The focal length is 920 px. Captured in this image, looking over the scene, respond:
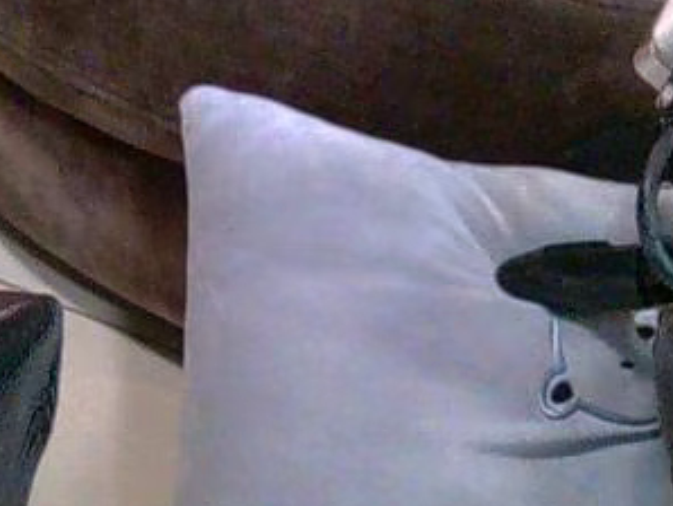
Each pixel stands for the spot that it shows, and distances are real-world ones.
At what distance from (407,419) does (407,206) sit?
3.20 inches

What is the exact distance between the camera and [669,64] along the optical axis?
0.30 meters

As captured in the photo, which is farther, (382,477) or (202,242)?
(202,242)

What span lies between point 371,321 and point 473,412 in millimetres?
49

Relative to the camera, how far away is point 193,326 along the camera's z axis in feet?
1.27

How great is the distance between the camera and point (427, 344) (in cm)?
33.7

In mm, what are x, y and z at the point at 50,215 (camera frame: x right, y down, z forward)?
(-191, -25, 609)

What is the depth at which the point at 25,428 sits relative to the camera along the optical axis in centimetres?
8.9

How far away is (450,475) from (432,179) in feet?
0.37

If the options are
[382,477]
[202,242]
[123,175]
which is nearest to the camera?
[382,477]

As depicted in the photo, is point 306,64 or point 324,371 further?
point 306,64

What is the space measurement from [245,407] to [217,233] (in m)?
0.07

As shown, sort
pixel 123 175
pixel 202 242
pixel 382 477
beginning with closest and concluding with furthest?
pixel 382 477 → pixel 202 242 → pixel 123 175

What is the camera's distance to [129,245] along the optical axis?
574 millimetres

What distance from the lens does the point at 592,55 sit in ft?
1.26

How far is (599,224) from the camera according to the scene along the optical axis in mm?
344

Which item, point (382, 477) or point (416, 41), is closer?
point (382, 477)

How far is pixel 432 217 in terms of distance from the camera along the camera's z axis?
354mm

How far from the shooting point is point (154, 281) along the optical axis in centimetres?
58.8

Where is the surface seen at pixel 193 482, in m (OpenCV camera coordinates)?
(-0.057, 0.090, 0.363)

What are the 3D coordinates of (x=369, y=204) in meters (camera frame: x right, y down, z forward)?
(0.012, -0.019, 0.361)

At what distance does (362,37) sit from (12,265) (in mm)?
389

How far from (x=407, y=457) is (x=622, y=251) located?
104mm
